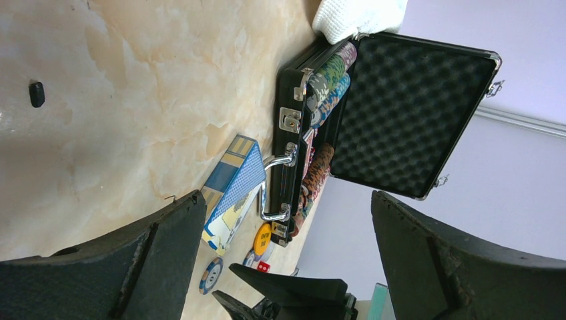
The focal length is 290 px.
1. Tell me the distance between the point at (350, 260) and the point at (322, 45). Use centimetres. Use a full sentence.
The segment joining the point at (350, 260) and the point at (322, 45) has a length of 80.1 cm.
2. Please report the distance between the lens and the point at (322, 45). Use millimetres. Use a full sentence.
Measured from the camera, the point at (322, 45) is 375 mm away.
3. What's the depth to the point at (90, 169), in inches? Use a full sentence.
The estimated depth of the point at (90, 169) from the camera is 5.3 in.
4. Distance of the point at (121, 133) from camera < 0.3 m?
yes
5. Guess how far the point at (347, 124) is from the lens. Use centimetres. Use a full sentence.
The camera is separated from the point at (347, 124) by 54.5 cm.
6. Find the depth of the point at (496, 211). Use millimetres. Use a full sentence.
The point at (496, 211) sits 888 mm from the camera.
